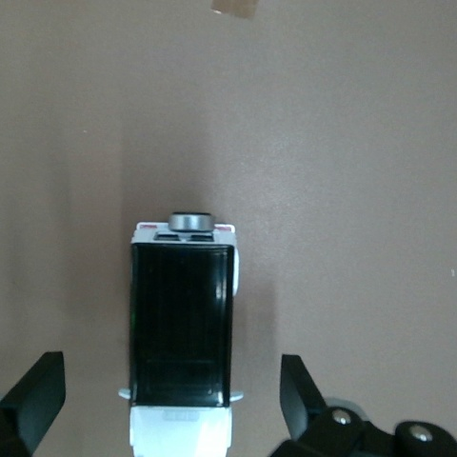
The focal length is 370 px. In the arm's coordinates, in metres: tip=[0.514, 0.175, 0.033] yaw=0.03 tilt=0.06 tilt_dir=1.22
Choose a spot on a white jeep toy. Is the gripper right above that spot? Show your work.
White jeep toy: pixel (181, 328)
Where the gripper would land: (176, 364)
Error right in the picture ≈ 0.003 m
Error up in the picture ≈ 0.018 m
Picture right, in the arm's axes = (cos(yaw), sin(yaw)) = (cos(0.03), sin(0.03)) = (1.000, 0.030)
Picture up, in the arm's axes = (-sin(yaw), cos(yaw)) = (-0.030, 1.000)
Move = error right * picture right + error up * picture up = 0.003 * (1.000, 0.030) + 0.018 * (-0.030, 1.000) = (0.002, 0.018) m
Goal = tip + move = (0.514, 0.175) + (0.002, 0.018) = (0.516, 0.193) m
Distance to move = sqrt(0.002^2 + 0.018^2) = 0.018 m
Lined up (within 0.02 m)? 0.018 < 0.02, so yes
